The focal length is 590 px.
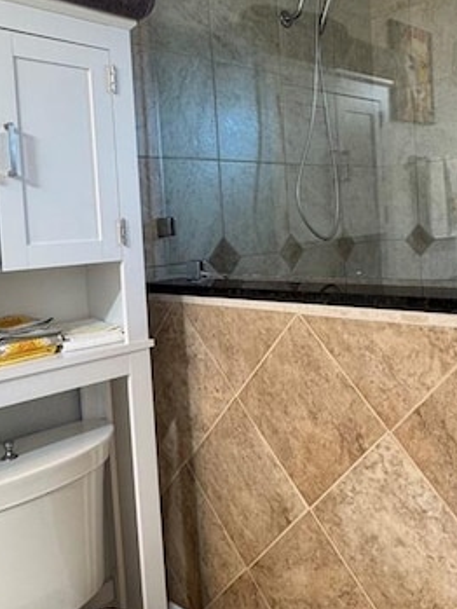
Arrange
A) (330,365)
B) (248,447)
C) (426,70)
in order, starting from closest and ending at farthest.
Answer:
(330,365), (248,447), (426,70)

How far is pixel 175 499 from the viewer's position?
1.71 meters

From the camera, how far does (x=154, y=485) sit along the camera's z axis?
60.9 inches

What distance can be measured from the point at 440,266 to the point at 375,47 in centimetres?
80

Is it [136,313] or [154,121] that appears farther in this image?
[154,121]

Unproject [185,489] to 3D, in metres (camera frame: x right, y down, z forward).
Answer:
(-0.10, 0.48, 1.67)

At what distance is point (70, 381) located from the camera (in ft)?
4.51

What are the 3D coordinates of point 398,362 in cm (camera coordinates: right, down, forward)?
(33, 10, 110)

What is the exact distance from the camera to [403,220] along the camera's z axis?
1.76 metres

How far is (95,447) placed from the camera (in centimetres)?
139

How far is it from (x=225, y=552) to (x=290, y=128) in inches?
49.7

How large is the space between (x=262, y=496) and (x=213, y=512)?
0.67ft

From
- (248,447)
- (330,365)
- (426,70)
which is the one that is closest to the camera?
(330,365)

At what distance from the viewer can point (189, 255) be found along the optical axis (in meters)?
1.81

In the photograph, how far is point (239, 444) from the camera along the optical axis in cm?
148

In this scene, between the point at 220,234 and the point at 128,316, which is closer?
the point at 128,316

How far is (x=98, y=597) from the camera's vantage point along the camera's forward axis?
171 cm

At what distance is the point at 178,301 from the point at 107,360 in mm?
251

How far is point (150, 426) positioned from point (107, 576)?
0.48 meters

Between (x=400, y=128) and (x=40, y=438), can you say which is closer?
(x=40, y=438)

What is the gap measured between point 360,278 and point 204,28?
37.1 inches

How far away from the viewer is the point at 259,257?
5.94 feet

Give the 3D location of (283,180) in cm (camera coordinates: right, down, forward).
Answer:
(19, -41, 190)
